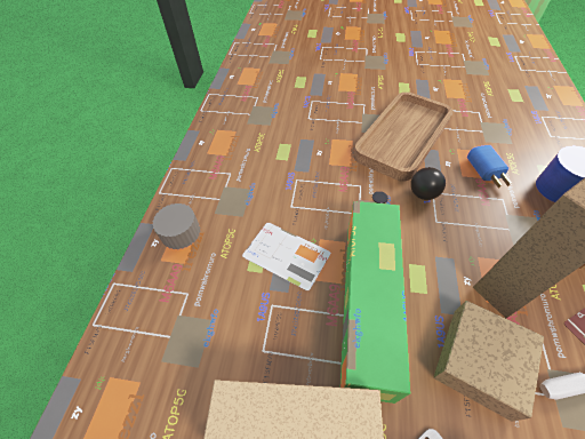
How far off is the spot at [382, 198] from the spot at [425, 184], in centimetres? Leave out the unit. 5.4
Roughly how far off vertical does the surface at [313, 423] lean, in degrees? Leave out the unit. 90
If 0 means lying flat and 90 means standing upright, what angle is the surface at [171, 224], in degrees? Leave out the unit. 0
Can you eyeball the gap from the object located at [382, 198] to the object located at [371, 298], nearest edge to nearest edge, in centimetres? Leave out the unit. 4.3
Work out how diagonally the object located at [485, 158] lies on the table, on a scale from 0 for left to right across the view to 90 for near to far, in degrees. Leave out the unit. 79
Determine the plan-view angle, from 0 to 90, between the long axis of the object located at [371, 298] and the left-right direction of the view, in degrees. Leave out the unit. 82
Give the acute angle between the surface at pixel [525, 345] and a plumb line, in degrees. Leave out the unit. 90
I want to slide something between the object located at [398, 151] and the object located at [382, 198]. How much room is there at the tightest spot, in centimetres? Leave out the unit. 3.0
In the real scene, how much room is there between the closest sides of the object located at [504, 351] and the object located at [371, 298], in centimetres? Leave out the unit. 3.4
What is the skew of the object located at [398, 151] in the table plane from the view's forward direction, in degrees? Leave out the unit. 37
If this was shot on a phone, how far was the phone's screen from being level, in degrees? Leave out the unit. 36
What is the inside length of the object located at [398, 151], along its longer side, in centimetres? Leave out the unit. 15.1
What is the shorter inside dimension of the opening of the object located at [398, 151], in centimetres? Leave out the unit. 7.3
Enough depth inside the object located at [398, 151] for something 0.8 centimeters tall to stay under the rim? Yes
